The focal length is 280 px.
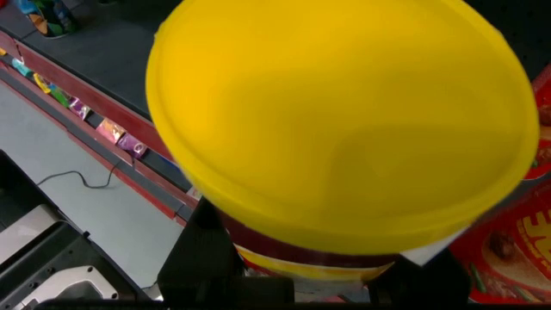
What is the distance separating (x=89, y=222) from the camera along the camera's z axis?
1.298m

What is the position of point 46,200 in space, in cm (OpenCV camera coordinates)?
(-37.3, 7.1, 46.3)

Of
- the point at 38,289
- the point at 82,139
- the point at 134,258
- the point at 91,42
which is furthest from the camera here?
the point at 82,139

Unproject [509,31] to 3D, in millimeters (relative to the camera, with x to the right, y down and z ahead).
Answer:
(270, -145, 327)

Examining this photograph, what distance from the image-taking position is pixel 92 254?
436 millimetres

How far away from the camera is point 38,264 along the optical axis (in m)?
0.417

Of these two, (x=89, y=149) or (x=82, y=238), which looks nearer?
(x=82, y=238)

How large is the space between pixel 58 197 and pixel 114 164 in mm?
338

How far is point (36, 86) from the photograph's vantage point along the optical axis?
3.380ft

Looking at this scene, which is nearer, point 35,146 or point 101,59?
point 101,59

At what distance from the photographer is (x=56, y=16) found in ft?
1.616

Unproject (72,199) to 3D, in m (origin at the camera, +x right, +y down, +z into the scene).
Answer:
(-0.975, 0.207, 1.365)

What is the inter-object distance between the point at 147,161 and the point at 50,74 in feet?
1.265

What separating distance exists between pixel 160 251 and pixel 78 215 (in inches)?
18.60

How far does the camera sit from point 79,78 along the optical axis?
0.454 metres

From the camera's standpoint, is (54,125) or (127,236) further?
(54,125)

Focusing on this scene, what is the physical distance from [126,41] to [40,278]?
395 millimetres

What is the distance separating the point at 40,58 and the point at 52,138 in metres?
1.305

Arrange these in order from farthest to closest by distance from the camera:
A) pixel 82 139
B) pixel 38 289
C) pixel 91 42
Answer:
pixel 82 139 > pixel 91 42 > pixel 38 289

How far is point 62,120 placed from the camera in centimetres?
150.8

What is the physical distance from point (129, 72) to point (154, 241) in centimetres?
95.3

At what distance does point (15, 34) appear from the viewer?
1.789 ft

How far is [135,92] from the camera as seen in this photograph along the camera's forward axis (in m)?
0.419
